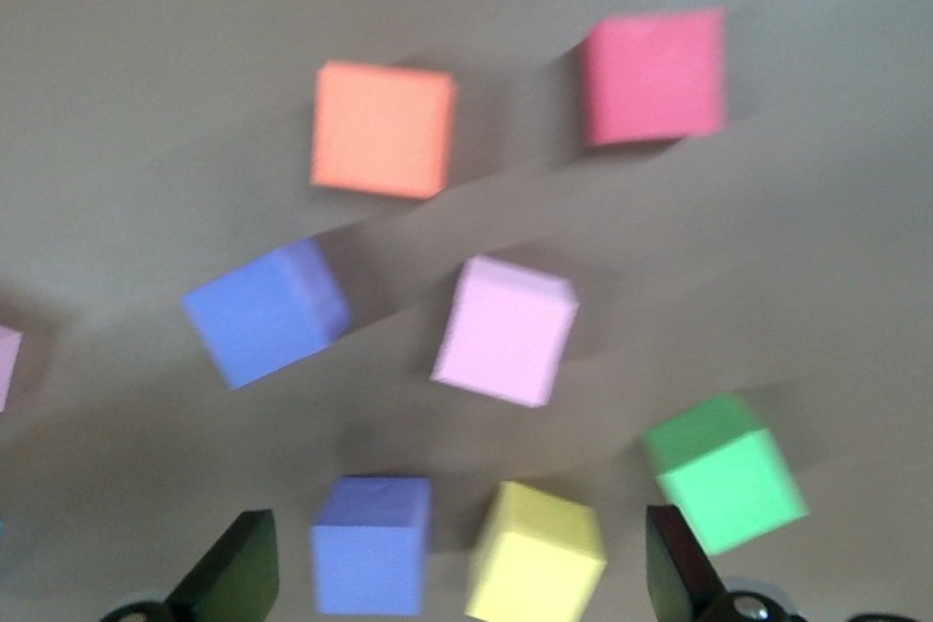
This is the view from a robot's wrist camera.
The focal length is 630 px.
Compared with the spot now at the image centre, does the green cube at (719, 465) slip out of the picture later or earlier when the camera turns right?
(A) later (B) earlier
A

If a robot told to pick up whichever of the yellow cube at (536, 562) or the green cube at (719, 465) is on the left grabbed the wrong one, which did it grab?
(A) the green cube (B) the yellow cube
A

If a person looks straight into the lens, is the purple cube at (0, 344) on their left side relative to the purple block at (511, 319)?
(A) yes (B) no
B

